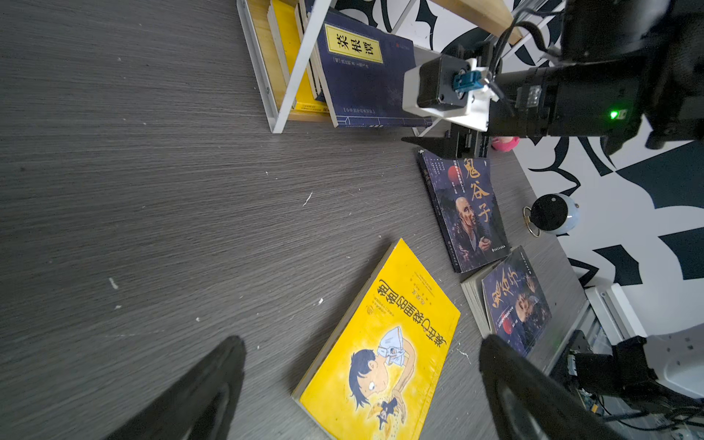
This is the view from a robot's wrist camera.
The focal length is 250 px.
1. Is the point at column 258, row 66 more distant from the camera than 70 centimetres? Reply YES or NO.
NO
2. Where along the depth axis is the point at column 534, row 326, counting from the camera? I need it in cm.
45.7 centimetres
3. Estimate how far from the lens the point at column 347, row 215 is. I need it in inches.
13.3 inches
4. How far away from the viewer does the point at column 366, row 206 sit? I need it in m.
0.360 metres
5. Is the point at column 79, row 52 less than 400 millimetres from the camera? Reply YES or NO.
YES
